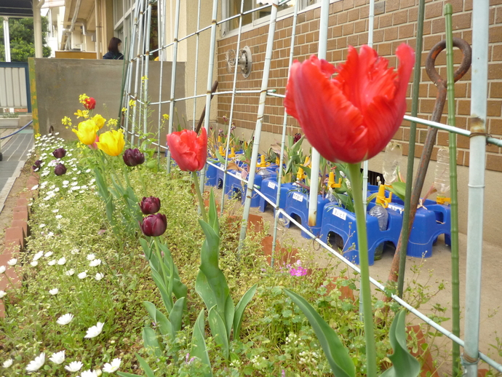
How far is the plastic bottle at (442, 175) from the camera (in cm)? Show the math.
Endpoints: (441, 146), (441, 196)
Real span ≈ 28.4 cm
Apparent span = 196 - 146 = 50 px
Focal length ≈ 480 px
Distance = focal length × real span / apparent span = 480 × 28.4 / 50 = 272.6 cm
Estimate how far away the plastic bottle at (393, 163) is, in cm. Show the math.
Endpoints: (395, 141), (387, 184)
Real span ≈ 27.5 cm
Apparent span = √((395 - 387)² + (184 - 141)²) = 44 px
Distance = focal length × real span / apparent span = 480 × 27.5 / 44 = 300.0 cm
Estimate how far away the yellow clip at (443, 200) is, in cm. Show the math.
Endpoints: (436, 199), (450, 201)
Real span ≈ 8.3 cm
Apparent span = √((450 - 436)² + (201 - 199)²) = 14 px
Distance = focal length × real span / apparent span = 480 × 8.3 / 14 = 284.6 cm
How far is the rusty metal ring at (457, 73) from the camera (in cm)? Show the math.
Endpoints: (445, 39), (445, 87)
Real span ≈ 13.3 cm
Apparent span = 87 - 39 = 48 px
Distance = focal length × real span / apparent span = 480 × 13.3 / 48 = 133.0 cm
